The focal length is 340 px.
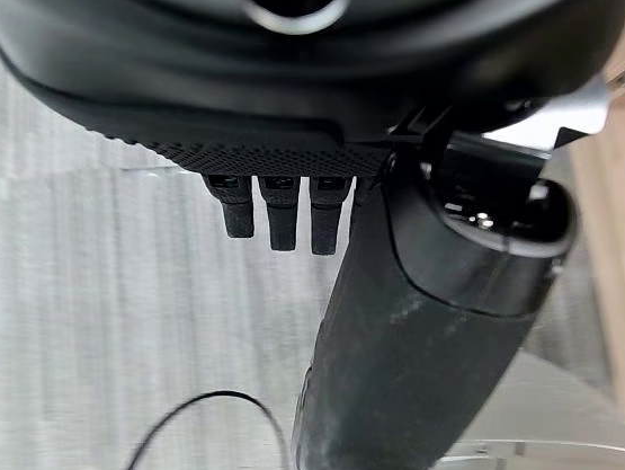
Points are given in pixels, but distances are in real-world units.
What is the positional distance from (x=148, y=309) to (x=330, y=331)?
59.8 cm

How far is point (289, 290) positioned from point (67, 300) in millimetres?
383

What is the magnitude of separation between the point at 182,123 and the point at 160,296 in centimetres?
59.6

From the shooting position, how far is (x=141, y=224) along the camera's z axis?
60.9 cm

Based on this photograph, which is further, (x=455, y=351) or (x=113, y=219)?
(x=113, y=219)

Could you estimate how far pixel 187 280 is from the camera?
0.596 m

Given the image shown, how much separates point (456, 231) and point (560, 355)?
661 millimetres

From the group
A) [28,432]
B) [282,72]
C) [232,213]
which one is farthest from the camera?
[28,432]

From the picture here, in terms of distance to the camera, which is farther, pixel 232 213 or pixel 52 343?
pixel 52 343

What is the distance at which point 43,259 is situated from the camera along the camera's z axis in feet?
1.967

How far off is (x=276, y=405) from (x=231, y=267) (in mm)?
243

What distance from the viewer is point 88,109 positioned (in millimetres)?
59

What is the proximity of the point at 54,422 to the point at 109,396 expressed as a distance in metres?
0.097

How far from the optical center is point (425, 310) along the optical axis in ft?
0.182

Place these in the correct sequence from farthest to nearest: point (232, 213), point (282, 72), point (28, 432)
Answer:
point (28, 432) > point (232, 213) > point (282, 72)

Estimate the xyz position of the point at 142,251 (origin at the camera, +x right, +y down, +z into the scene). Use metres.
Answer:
(-0.299, 0.030, 0.603)

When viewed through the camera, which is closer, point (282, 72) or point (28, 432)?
point (282, 72)

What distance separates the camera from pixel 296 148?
70mm

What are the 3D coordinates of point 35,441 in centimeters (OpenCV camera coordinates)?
(-45.3, 33.7, 55.5)

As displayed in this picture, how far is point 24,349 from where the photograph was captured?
57.7 centimetres

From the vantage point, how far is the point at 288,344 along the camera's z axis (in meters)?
0.581

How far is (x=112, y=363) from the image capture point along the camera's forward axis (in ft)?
1.891

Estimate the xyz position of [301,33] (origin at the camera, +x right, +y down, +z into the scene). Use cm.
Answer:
(-0.1, -2.7, 4.6)
